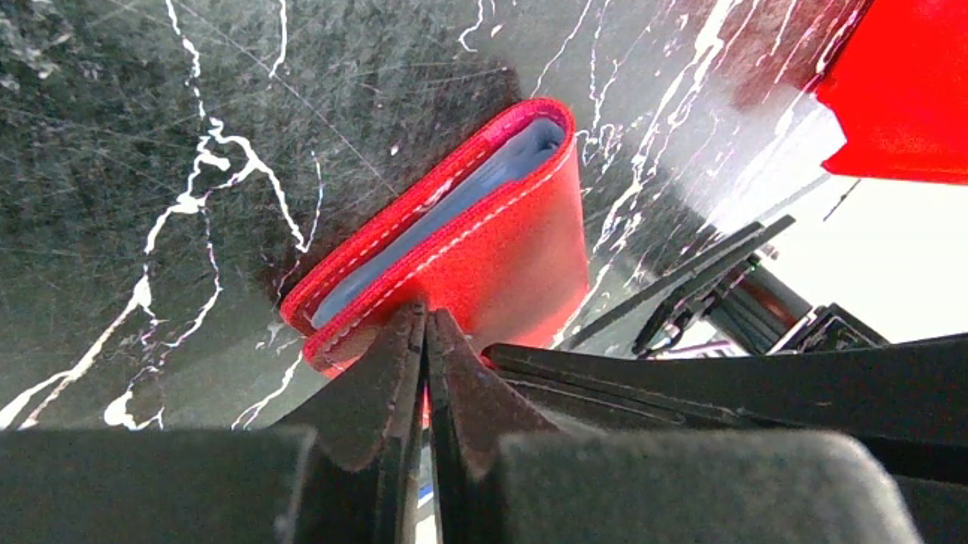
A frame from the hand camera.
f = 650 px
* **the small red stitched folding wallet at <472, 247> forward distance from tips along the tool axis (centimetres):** 0.6
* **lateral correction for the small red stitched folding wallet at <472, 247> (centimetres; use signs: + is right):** 1.1
